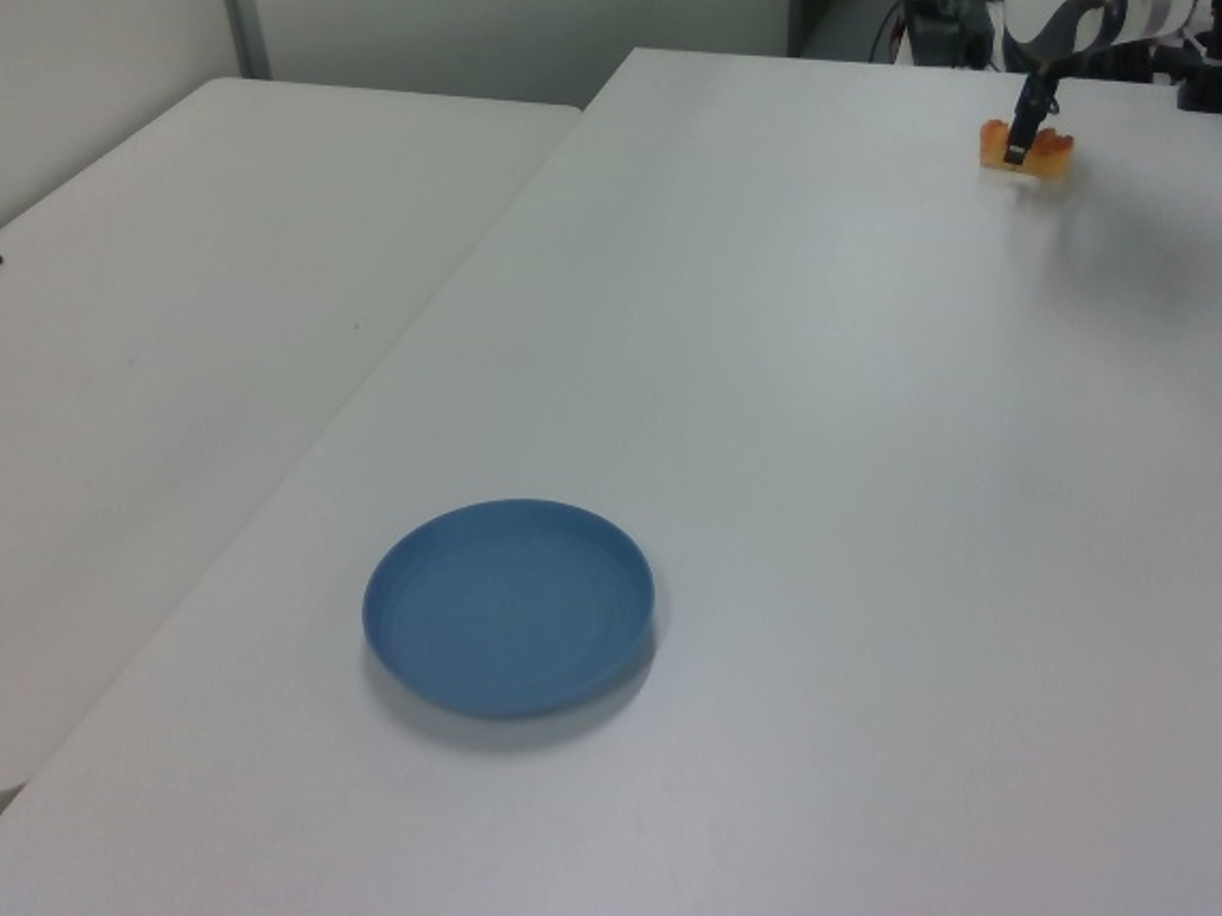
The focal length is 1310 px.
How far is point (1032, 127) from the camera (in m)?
1.435
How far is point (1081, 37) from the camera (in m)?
1.226
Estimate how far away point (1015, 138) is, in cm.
145.2
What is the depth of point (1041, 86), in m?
1.430
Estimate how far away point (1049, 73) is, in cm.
141.3
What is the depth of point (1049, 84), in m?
1.424
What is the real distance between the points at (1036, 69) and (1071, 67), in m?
0.035
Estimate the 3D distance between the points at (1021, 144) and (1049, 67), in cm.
8.9
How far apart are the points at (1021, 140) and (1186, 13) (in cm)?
24.3
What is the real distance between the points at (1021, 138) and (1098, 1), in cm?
30.6
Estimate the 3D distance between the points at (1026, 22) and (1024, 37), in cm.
1.6
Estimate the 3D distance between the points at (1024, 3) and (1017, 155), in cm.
28.5
